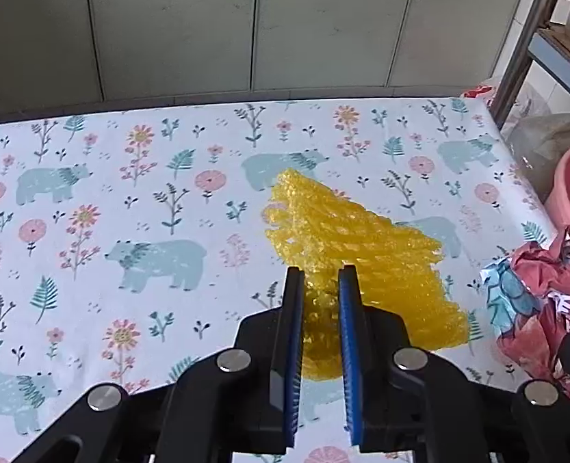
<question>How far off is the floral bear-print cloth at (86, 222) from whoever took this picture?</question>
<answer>27.2 cm.</answer>
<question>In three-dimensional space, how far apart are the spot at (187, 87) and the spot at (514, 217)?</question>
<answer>93.1 cm</answer>
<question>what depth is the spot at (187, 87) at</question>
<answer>103.9 cm from the camera.</answer>
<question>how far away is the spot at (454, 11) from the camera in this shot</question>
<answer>It's about 97.9 cm away.</answer>
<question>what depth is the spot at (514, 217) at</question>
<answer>30.7 cm from the camera.</answer>
